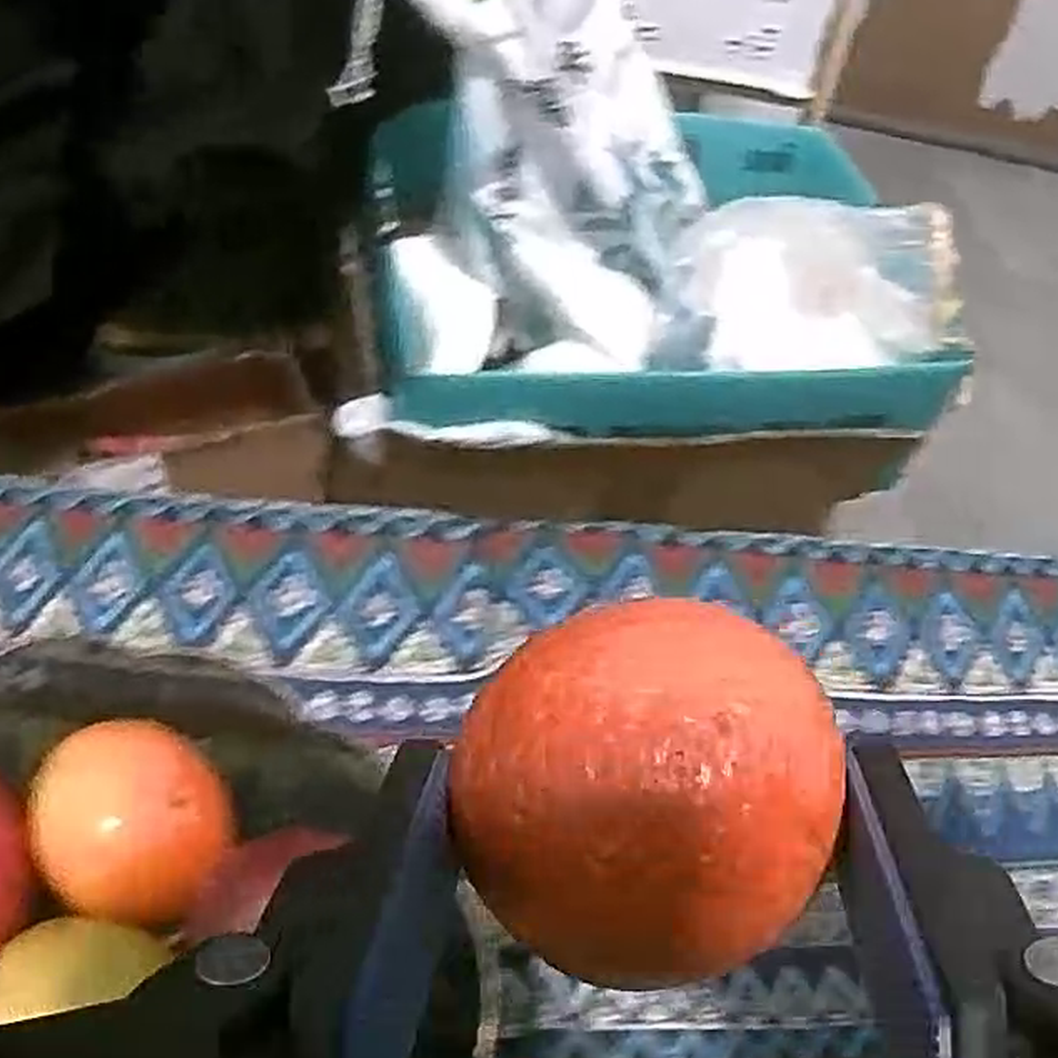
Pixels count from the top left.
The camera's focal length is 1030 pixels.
(1) How much is the width of the orange seen at (649,771)?
Solution: About 41 millimeters.
